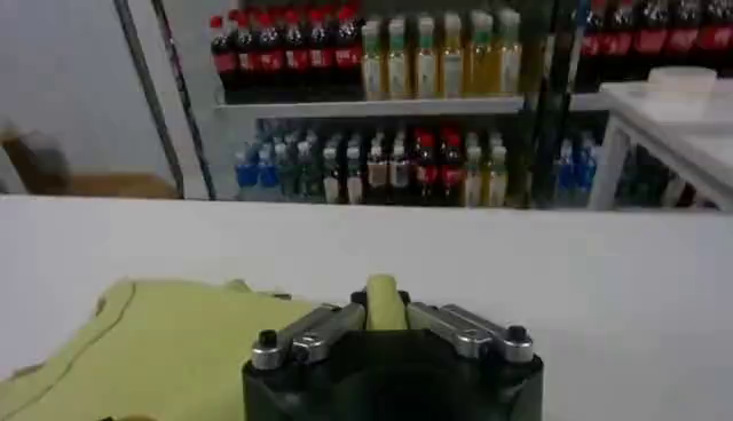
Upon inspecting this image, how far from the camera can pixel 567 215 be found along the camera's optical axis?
36.5 centimetres

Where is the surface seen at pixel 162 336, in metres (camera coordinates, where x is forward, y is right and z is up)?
(0.257, -0.143, -0.081)

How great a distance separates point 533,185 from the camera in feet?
3.359

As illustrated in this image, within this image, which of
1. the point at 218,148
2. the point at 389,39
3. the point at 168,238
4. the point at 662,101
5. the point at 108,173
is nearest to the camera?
the point at 168,238

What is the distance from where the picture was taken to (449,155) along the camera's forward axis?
110.1 centimetres

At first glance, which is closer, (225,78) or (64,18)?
(225,78)

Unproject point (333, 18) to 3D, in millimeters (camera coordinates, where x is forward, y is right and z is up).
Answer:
(1028, -101, 541)

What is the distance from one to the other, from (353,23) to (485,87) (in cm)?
39.6

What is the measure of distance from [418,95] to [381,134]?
229mm

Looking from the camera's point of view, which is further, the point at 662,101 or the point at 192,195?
the point at 192,195

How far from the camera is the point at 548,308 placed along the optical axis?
26.3 centimetres

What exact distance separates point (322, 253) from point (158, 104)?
6.171 feet

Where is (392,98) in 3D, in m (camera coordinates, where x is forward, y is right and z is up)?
(1.065, 0.060, 0.333)

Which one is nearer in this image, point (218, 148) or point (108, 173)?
point (218, 148)

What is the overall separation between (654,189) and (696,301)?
97.8cm

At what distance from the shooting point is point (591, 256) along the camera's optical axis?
309 millimetres

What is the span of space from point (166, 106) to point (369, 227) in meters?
1.848

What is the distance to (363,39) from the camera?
1024 millimetres

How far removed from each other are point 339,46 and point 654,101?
0.741 metres

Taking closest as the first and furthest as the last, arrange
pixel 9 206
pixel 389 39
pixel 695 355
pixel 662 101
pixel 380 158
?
pixel 695 355 < pixel 9 206 < pixel 662 101 < pixel 389 39 < pixel 380 158

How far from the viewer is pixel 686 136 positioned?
0.535 metres

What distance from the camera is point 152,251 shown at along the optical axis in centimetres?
35.6

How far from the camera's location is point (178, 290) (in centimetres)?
29.3
